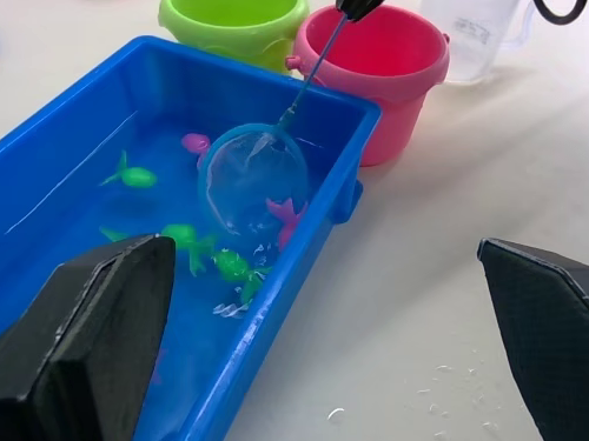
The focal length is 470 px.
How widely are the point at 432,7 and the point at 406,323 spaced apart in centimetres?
31.0

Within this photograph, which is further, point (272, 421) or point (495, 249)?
point (272, 421)

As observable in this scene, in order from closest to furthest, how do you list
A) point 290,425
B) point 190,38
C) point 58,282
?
point 58,282 < point 290,425 < point 190,38

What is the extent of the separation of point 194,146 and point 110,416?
11.83 inches

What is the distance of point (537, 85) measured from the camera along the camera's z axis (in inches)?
18.93

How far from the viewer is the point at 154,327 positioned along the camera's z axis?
0.282 feet

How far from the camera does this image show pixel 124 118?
33.7 centimetres

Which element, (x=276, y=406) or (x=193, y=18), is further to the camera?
(x=193, y=18)

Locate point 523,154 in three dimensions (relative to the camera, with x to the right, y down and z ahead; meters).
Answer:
(0.206, -0.059, 0.406)

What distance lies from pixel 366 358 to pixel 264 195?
12.1 centimetres

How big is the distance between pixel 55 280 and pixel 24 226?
0.251 meters

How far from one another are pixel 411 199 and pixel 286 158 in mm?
113

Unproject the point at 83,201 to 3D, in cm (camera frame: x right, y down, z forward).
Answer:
(-14.2, -1.2, 31.7)

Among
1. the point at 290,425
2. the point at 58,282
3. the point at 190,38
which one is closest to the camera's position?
the point at 58,282

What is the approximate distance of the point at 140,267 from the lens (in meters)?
0.078

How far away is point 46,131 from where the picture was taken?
0.284m

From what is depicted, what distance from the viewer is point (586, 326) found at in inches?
2.49

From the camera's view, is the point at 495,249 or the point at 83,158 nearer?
the point at 495,249

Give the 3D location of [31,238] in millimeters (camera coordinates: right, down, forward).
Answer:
(-162, 11, 291)

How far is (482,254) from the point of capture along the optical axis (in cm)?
9.6

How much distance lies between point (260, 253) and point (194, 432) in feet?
0.473

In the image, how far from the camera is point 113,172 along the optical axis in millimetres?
339

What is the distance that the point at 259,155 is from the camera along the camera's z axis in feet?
0.984
